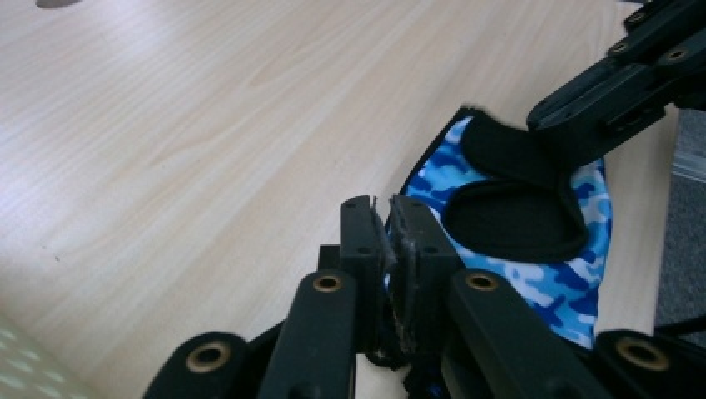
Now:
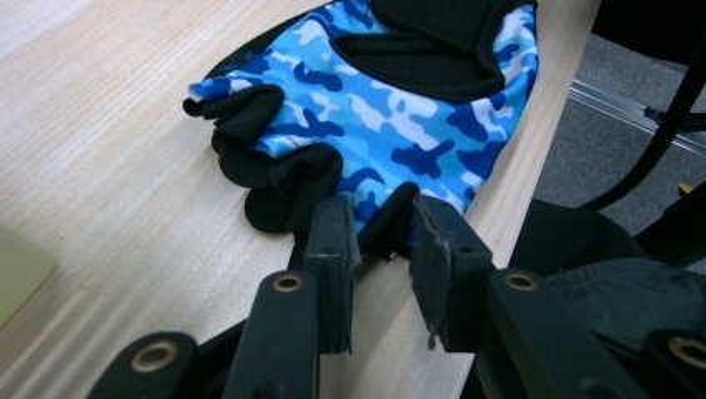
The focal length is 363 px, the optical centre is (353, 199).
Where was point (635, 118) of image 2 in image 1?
out of view
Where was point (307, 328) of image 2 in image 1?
on the gripper
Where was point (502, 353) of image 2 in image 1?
on the gripper
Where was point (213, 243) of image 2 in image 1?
out of view
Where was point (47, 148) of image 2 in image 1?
hidden
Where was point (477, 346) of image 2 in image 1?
on the gripper
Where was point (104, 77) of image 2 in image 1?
[238, 301]
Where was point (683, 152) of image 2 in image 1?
out of view
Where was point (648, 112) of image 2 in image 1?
out of view
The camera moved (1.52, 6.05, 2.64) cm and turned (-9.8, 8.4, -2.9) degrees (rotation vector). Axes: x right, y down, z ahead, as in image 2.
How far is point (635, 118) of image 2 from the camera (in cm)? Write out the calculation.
Same point in image 1: out of view, so can't triangulate
Depth ≈ 111.8 cm
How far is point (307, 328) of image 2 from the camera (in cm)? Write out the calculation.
Same point in image 1: it moves with the camera, so can't triangulate
Depth ≈ 5.7 cm
